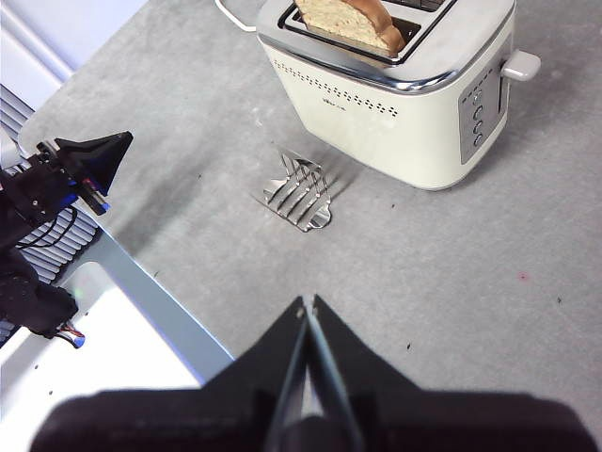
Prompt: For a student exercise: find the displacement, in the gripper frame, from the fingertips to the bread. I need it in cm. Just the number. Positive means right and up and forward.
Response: [+4.3, +10.2, +29.0]

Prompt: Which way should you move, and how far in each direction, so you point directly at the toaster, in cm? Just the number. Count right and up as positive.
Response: [+9.6, +2.8]

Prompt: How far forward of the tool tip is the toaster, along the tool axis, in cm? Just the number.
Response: 27.6

